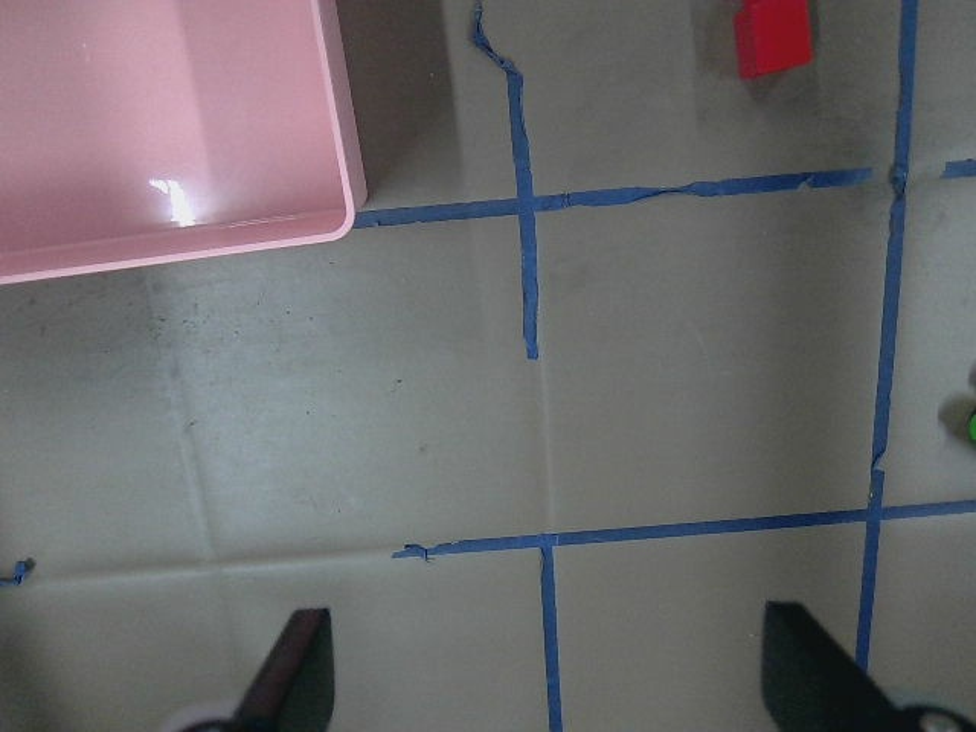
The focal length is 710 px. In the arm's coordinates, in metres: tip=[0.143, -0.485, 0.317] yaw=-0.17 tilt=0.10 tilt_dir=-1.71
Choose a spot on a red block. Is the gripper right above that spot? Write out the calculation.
Red block: at (773, 41)
Where the gripper would land: (507, 350)
Gap right in the image ≈ 0.154 m
Gap up in the image ≈ 0.181 m
Image right, in the arm's axes = (cos(yaw), sin(yaw)) = (cos(-0.17), sin(-0.17)) = (0.986, -0.169)
Image up, in the arm's axes = (-sin(yaw), cos(yaw)) = (0.169, 0.986)
Move = gap right × image right + gap up × image up = 0.154 × (0.986, -0.169) + 0.181 × (0.169, 0.986) = (0.182, 0.152) m
Goal = tip + move = (0.143, -0.485) + (0.182, 0.152) = (0.325, -0.333) m
Length of the move = √(0.182² + 0.152²) = 0.237 m
Lined up (within 0.02 m)? 0.237 ≥ 0.02, so no
